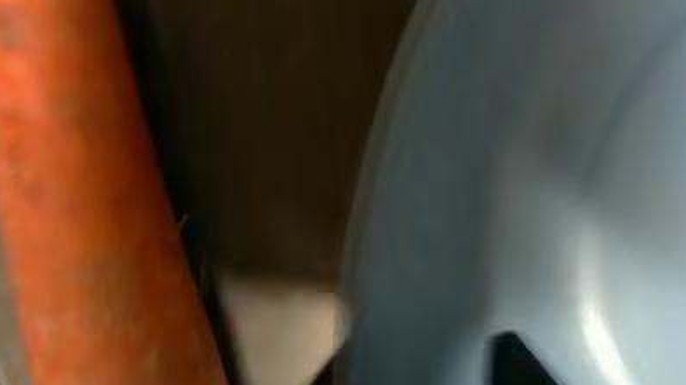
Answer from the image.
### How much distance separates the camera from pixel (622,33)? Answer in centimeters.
Approx. 9.4 cm.

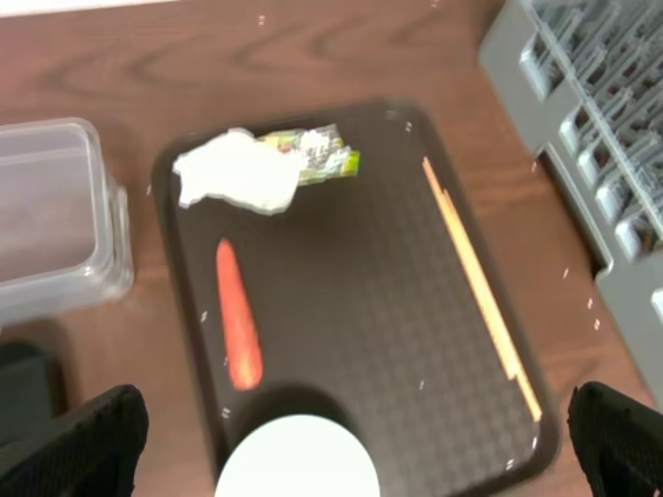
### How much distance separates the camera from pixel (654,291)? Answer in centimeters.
Approx. 38.9 cm.

